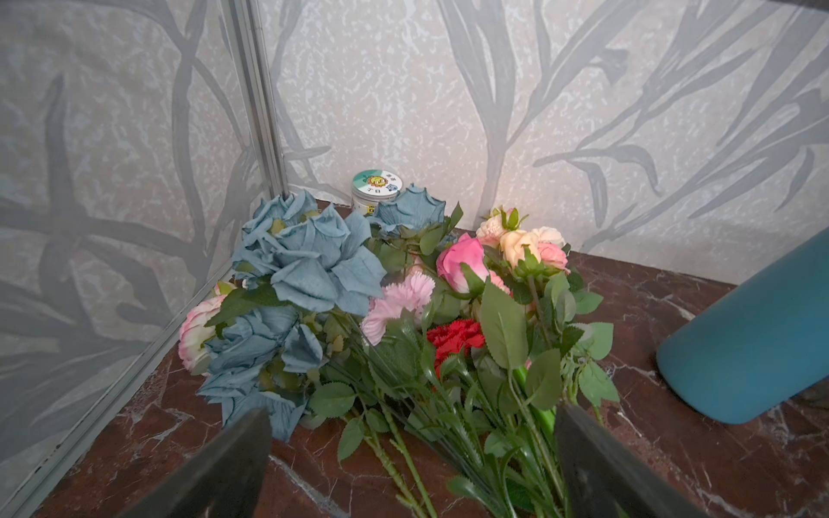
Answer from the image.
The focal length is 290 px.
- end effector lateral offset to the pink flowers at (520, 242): Right: 12.7 centimetres.
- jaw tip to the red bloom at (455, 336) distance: 16.2 centimetres.
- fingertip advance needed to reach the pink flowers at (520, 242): 25.2 centimetres.
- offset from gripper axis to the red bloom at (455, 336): Right: 3.7 centimetres, down: 8.3 centimetres.
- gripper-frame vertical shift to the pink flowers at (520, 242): Down: 5.3 centimetres.
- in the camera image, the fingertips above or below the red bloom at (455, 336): Below.
